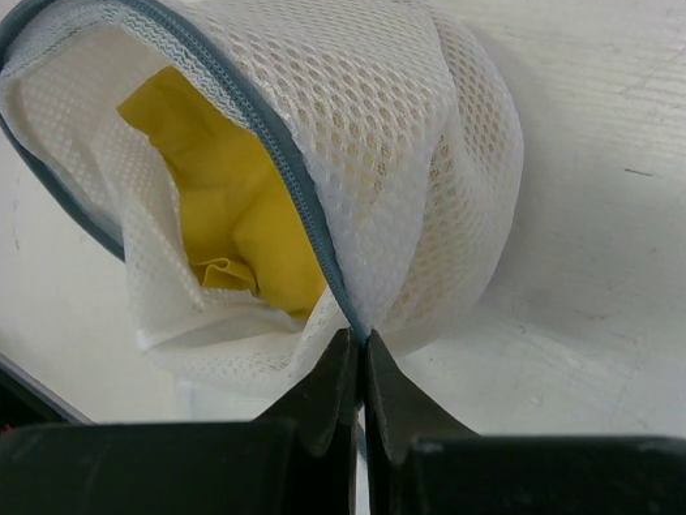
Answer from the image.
Q1. What's the camera's distance to the open laundry bag at pixel (419, 112)?
(A) 5 centimeters
(B) 8 centimeters
(C) 22 centimeters
(D) 13 centimeters
A1. (D)

Q2. i need the depth for the point at (577, 35)
(A) 19 centimeters
(B) 33 centimeters
A2. (A)

Q3. Could you work out the distance between the point at (248, 189) and the open laundry bag at pixel (419, 112)?
(A) 3 centimeters
(B) 6 centimeters
(C) 12 centimeters
A3. (C)

Q4. Checking: how far is the point at (110, 394) from my camera right now?
(A) 26 centimeters
(B) 40 centimeters
A4. (B)

Q5. Could you figure out which of the point at (107, 370) and the point at (621, 172) is farther away?
(A) the point at (107, 370)
(B) the point at (621, 172)
A5. (A)

